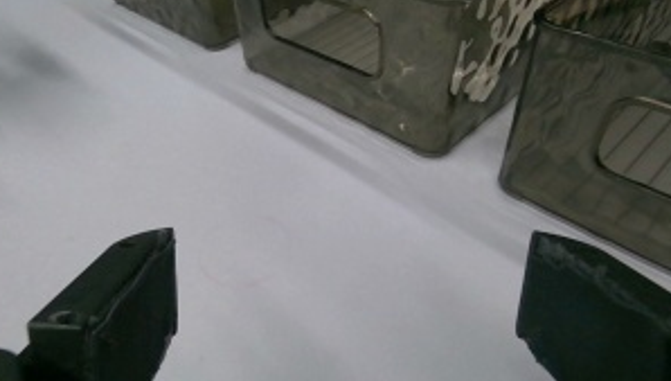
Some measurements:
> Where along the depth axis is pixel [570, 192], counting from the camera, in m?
0.196
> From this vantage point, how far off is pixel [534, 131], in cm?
19.4
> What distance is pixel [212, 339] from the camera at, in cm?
17.3
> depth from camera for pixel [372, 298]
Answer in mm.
182
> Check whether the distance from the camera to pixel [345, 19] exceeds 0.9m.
no
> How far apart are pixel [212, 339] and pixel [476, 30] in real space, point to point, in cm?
15.9
